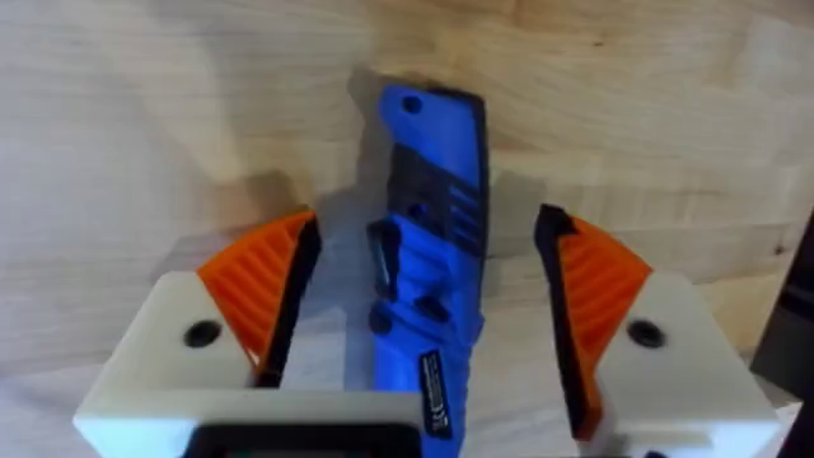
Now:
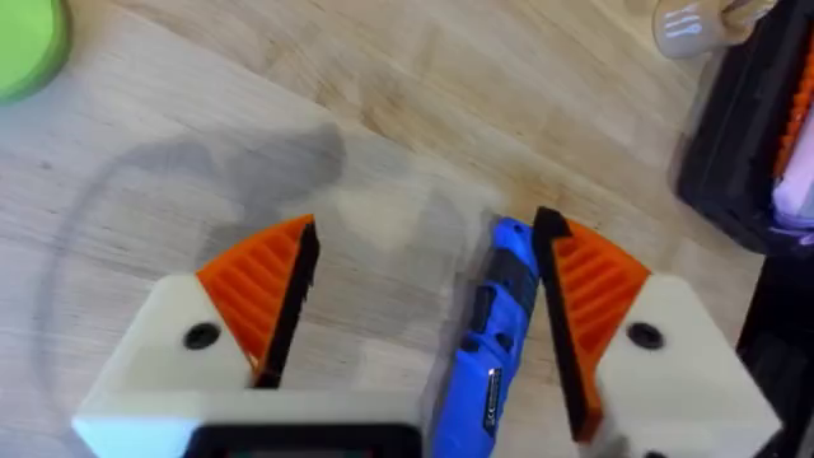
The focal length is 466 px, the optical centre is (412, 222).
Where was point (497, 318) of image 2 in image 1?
[413, 273]
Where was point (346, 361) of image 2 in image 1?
hidden
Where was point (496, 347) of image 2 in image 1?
[420, 322]
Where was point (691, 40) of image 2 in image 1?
out of view
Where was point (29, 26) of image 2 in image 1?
out of view
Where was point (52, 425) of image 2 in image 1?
out of view
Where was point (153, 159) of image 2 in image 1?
out of view
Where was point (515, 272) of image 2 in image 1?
[429, 187]
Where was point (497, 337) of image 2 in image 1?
[420, 304]
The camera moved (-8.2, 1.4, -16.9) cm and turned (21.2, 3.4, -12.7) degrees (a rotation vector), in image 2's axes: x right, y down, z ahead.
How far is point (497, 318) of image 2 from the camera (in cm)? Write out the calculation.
In image 1: (413, 273)
Lens distortion: small
With the camera's turn undone = (413, 273) rotated by (-21.2, -3.4, 12.7) degrees = (350, 458)
Shift in x = 350 - 497 = -147 px
Pixels from centre = 350 - 412 = -62 px
Depth = (focal length * move right - pixels from centre * move ahead) / shift = (466 * (-8.2) - (-62) * (-16.9)) / (-147) = (-3821.2 - 1047.8) / (-147) = -4869 / (-147) = 33.1 cm
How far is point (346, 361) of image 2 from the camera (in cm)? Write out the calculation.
In image 1: hidden, so can't triangulate
Depth ~ 32.3 cm
